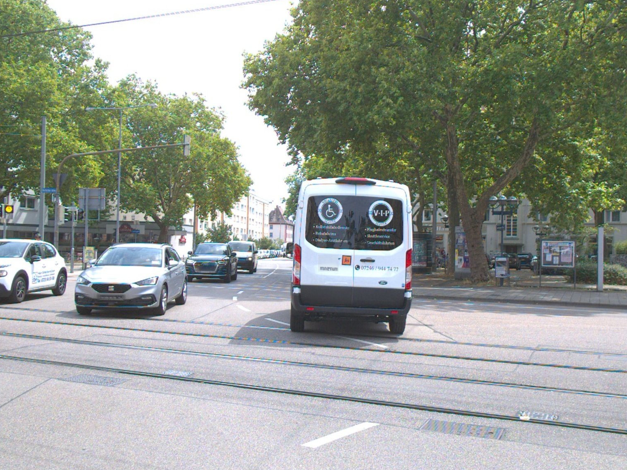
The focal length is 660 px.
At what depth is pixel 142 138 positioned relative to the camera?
67416 mm

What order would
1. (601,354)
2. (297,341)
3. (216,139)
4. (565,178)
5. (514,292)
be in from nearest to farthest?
(601,354)
(297,341)
(514,292)
(565,178)
(216,139)

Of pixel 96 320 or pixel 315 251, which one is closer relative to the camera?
pixel 315 251

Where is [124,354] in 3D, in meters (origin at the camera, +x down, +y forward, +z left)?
(1.51, 8.84, 2.51)

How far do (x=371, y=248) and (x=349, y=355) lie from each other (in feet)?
6.28

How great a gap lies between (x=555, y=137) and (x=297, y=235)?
31539mm

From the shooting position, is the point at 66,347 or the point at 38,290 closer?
the point at 66,347

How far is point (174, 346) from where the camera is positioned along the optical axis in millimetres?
9554

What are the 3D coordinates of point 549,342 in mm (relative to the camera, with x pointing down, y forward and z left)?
(1663, 10735, -3817)

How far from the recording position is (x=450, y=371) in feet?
26.1

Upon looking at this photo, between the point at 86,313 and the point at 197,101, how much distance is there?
61792 mm

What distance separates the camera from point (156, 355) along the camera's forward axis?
8.88m

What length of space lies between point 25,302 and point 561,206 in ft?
91.5

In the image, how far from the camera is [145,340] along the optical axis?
33.7ft

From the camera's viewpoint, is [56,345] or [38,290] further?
[38,290]

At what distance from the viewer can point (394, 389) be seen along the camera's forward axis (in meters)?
6.93

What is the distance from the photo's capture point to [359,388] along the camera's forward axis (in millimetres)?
6981

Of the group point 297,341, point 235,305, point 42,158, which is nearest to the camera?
point 297,341

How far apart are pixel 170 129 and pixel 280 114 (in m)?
41.9

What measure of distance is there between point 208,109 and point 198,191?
524 inches

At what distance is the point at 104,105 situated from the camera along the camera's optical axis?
162ft

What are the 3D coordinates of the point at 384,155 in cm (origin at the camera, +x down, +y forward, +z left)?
(-523, 4574, -492)

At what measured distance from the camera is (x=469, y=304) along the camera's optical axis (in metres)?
20.2
